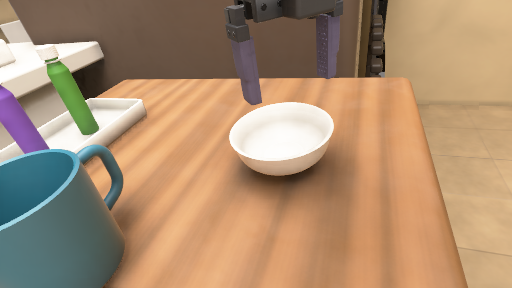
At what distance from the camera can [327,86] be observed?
0.467 metres

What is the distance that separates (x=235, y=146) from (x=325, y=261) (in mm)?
133

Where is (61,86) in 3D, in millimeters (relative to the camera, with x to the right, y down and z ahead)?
(-265, -78, 382)

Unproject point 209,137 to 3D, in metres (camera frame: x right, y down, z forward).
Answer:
(-0.064, -0.009, 0.385)

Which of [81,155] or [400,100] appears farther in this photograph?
[400,100]

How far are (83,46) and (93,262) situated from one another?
30.03 inches

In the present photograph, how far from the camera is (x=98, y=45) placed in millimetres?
814

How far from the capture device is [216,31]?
2.237ft

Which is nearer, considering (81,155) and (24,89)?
(81,155)

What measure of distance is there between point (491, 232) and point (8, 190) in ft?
4.892

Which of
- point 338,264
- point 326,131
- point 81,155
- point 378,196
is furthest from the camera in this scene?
point 326,131

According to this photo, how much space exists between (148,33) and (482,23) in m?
1.876

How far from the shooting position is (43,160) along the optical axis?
22.7cm

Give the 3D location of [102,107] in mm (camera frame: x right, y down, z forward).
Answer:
(-271, -64, 495)

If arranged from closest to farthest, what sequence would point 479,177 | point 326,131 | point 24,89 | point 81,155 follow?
point 81,155, point 326,131, point 24,89, point 479,177

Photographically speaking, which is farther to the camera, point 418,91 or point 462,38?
point 418,91

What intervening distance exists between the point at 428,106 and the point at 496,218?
0.997m

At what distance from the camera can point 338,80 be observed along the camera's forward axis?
48.1cm

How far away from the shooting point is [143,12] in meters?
0.713

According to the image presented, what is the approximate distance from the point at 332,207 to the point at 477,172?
154.5 cm

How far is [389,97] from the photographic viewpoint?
40.8cm

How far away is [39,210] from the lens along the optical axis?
0.167 m

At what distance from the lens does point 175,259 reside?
0.764ft
